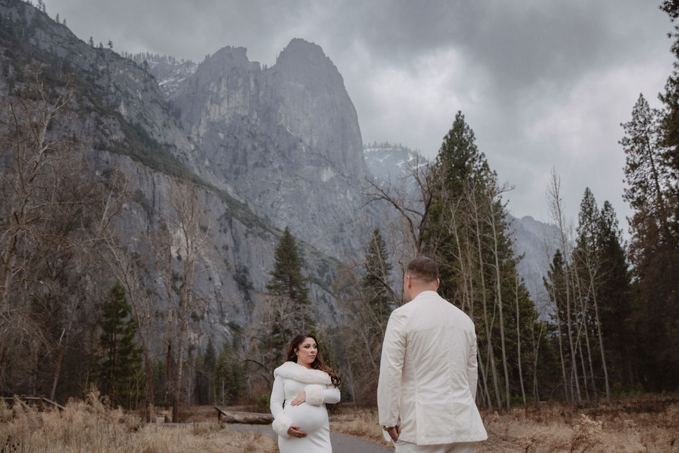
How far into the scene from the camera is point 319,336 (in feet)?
111

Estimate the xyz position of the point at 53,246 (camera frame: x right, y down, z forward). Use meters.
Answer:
(-12.93, 0.90, 21.50)

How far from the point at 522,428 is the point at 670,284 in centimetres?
1576

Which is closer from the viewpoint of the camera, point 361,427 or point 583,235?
point 361,427

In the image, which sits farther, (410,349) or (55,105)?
(55,105)

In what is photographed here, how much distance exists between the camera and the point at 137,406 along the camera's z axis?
48.1ft

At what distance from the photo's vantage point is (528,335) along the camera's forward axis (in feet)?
107

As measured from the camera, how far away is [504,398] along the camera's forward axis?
2819 cm

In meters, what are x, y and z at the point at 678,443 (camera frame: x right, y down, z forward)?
(5.82, 3.72, 8.17)

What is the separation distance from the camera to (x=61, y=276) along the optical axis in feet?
87.8

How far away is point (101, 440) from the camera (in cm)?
738

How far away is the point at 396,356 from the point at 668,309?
25481 mm

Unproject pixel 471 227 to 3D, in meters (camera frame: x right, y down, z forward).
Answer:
(7.70, 0.04, 27.72)

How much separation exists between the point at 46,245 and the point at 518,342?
21.8 meters

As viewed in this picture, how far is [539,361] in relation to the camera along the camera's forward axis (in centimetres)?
3412

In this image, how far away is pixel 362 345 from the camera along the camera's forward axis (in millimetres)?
34688

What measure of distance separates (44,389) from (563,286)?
35440 millimetres

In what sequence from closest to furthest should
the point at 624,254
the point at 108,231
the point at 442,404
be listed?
the point at 442,404 < the point at 108,231 < the point at 624,254

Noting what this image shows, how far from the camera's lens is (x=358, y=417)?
59.7 feet

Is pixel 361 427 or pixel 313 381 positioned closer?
pixel 313 381

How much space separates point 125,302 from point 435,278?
42956 mm

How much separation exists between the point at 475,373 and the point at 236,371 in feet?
219

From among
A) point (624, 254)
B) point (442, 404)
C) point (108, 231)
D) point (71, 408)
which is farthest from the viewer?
point (624, 254)
